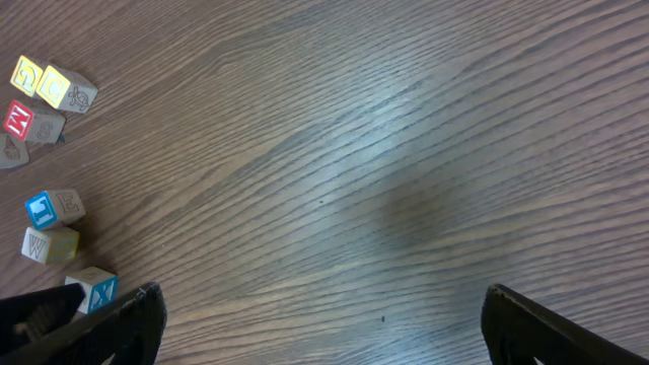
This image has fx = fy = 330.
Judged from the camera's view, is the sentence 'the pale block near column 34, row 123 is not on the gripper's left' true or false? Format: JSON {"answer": "false"}
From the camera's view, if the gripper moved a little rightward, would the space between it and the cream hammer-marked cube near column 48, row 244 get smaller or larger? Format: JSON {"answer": "larger"}
